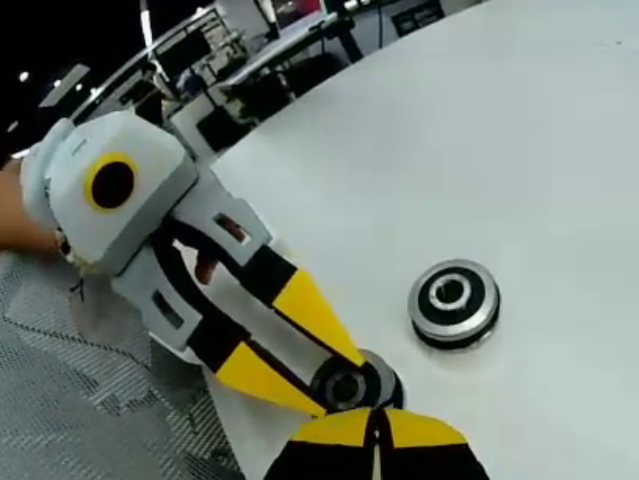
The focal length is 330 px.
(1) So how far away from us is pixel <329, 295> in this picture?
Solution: Around 204 millimetres.
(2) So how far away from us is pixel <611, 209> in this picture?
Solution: Around 133 millimetres.
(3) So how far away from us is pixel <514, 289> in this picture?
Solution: Around 141 millimetres.
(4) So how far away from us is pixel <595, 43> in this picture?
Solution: Around 270 millimetres.
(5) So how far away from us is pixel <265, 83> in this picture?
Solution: Around 3021 millimetres.
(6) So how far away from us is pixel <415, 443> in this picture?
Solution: Around 76 millimetres.
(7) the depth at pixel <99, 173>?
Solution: Around 123 millimetres.
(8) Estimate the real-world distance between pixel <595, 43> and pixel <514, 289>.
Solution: Around 418 millimetres.
